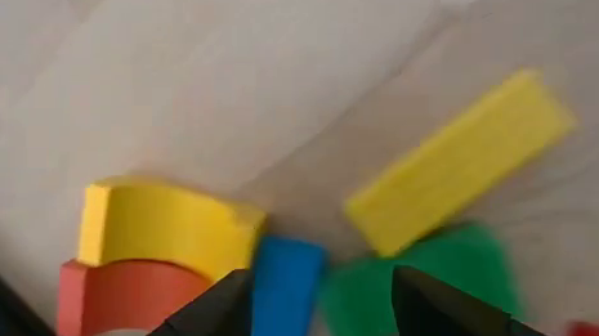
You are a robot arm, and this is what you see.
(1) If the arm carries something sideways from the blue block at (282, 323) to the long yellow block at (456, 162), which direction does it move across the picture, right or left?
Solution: Right.
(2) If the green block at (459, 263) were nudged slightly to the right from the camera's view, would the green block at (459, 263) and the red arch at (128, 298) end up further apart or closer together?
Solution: Further apart.
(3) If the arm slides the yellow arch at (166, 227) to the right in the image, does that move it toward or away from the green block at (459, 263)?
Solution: Toward.
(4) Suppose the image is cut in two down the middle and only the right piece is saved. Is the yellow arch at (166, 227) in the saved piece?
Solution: No.
